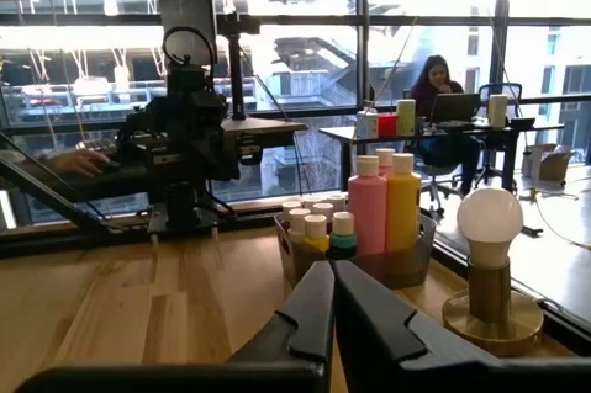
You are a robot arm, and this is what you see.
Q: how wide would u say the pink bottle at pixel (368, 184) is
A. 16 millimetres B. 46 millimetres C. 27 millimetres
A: B
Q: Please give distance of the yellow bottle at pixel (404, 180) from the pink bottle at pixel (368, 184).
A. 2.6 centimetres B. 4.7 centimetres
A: B
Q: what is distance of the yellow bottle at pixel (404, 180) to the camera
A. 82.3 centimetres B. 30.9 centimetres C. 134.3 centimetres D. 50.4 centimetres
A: D
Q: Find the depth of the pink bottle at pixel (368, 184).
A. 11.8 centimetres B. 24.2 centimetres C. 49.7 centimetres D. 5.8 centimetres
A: C
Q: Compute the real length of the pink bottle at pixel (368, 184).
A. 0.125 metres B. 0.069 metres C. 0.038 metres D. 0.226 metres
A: A
